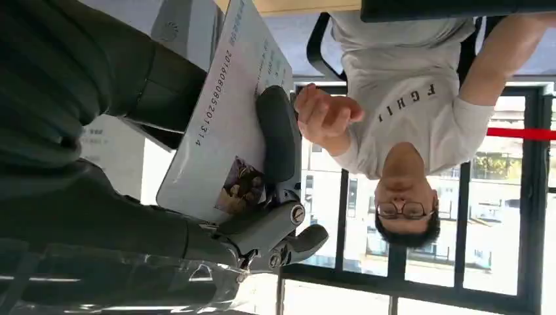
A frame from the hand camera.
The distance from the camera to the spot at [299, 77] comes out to 358.3 cm.
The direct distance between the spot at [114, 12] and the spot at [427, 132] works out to 239.9 cm.
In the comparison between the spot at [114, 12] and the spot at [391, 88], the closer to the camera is the spot at [391, 88].
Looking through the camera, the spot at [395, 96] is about 79.1 cm away.
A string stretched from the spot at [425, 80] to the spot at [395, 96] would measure 8.6 cm.
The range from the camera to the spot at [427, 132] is 76.8 cm.
